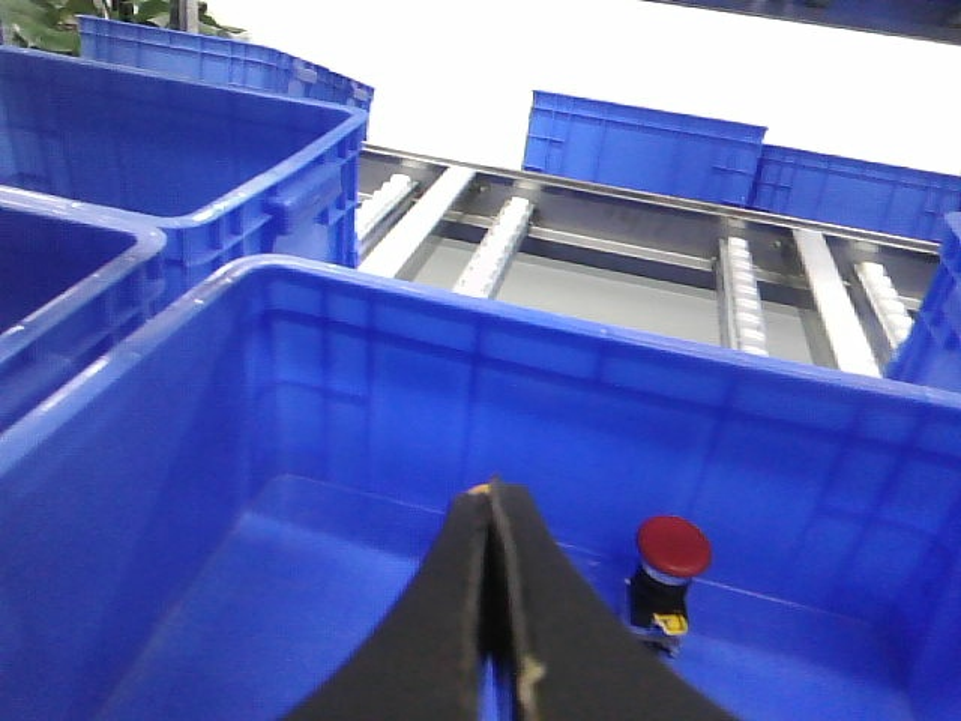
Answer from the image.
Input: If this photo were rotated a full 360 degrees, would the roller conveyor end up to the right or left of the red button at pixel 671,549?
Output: Left.
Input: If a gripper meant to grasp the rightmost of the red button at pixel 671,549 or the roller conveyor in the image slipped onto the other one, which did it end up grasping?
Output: The roller conveyor.
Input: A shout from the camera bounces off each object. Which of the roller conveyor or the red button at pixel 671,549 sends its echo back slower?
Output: The roller conveyor.
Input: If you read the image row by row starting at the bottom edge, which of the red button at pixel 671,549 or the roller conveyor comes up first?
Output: The red button.
